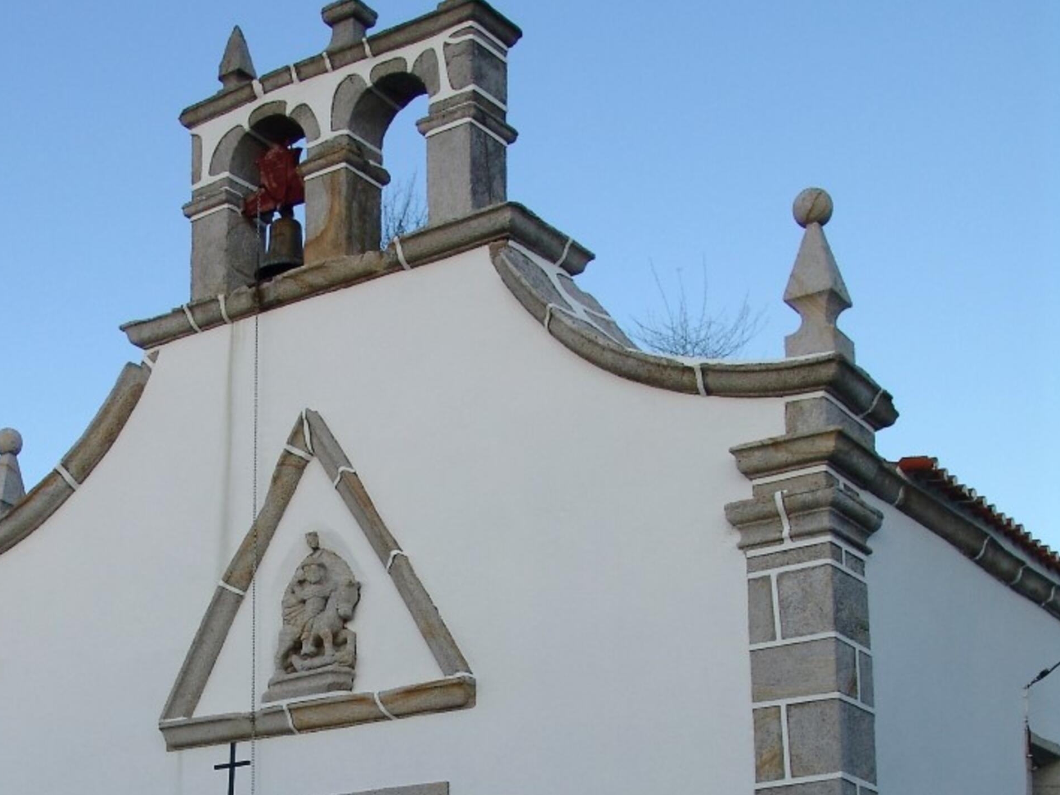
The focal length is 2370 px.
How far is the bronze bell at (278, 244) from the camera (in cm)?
1253.9
